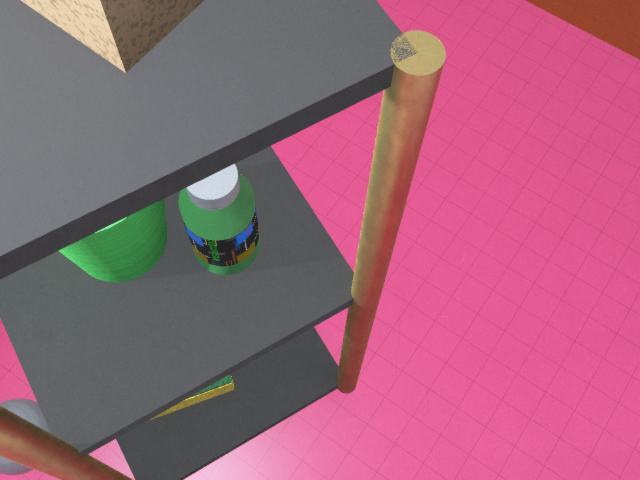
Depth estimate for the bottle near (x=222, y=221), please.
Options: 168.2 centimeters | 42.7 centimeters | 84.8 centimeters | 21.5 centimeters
42.7 centimeters
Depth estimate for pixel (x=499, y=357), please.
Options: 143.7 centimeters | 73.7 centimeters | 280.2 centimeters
73.7 centimeters
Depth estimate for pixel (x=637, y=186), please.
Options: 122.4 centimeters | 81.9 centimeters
81.9 centimeters
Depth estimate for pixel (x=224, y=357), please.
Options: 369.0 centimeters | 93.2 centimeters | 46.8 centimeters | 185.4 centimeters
46.8 centimeters
